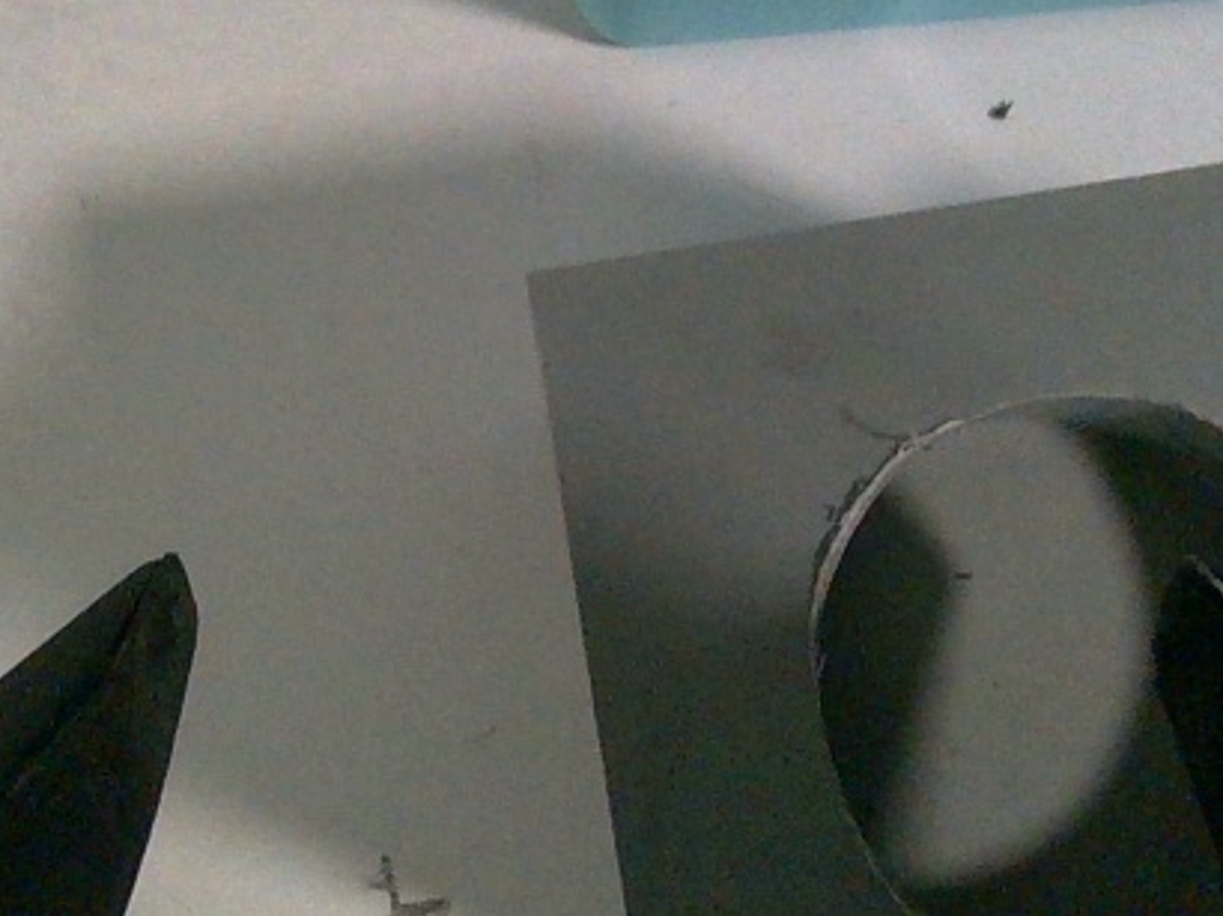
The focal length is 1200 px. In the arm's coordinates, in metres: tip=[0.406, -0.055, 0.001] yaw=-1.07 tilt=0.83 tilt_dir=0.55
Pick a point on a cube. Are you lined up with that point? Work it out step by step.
Cube: at (753, 365)
Going straight down, the gripper lands at: (643, 577)
Gap right in the image ≈ 0.010 m
Gap up in the image ≈ 0.018 m
Image right, in the arm's axes = (cos(yaw), sin(yaw)) = (cos(-1.07), sin(-1.07)) = (0.480, -0.877)
Image up, in the arm's axes = (-sin(yaw), cos(yaw)) = (0.877, 0.480)
Move = gap right * image right + gap up * image up = 0.010 * (0.480, -0.877) + 0.018 * (0.877, 0.480) = (0.021, 0.000) m
Target = tip + move = (0.406, -0.055) + (0.021, 0.000) = (0.427, -0.055) m
Length of the move = sqrt(0.021^2 + 0.000^2) = 0.021 m
Lined up (within 0.02 m)? 0.021 >= 0.02, so no
